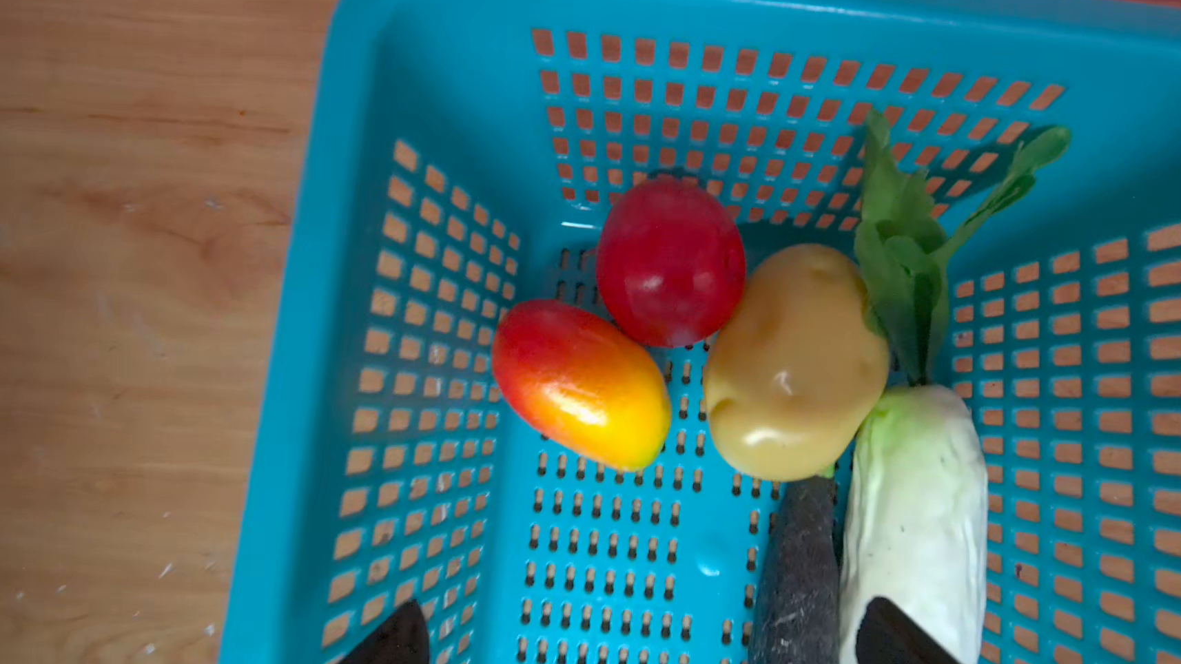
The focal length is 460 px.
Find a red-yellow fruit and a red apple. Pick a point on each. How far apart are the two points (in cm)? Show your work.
Red-yellow fruit: at (579, 385), depth ≈ 17.3 cm
Red apple: at (669, 263), depth ≈ 16.4 cm
Offset across the image ≈ 5.3 cm
Depth offset = 17.3 − 16.4 = 0.9 cm
Total distance = √(offset across the image² + depth offset²) = √(5.3² + 0.9²) = 5.4 cm
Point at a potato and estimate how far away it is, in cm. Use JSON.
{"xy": [794, 364], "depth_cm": 16.9}
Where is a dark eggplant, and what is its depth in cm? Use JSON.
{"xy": [794, 604], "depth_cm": 18.4}
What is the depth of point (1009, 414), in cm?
18.2
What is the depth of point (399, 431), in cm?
14.7
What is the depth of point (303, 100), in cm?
23.4
